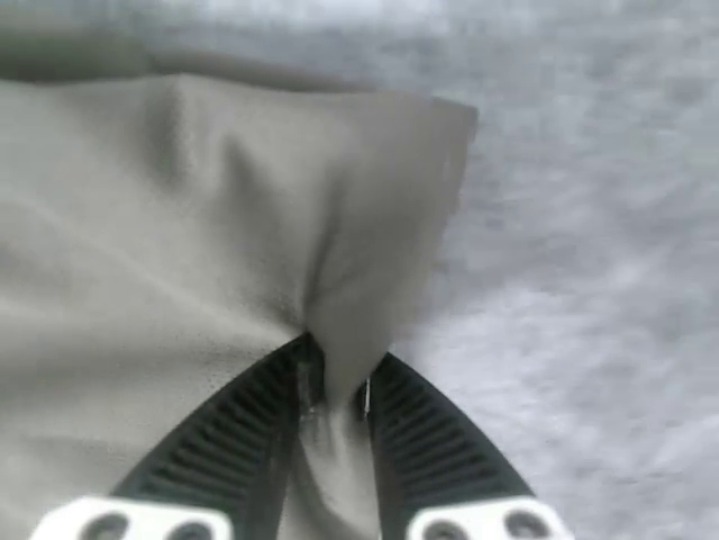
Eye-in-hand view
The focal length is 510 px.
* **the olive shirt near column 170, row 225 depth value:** 0.115 m.
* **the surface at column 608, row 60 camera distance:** 0.101 m.
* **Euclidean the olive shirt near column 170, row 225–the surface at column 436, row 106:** 0.064 m.
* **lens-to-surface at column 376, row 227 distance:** 0.115 m.
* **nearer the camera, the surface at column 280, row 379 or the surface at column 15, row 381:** The surface at column 280, row 379.
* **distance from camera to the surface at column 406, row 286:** 0.121 m.
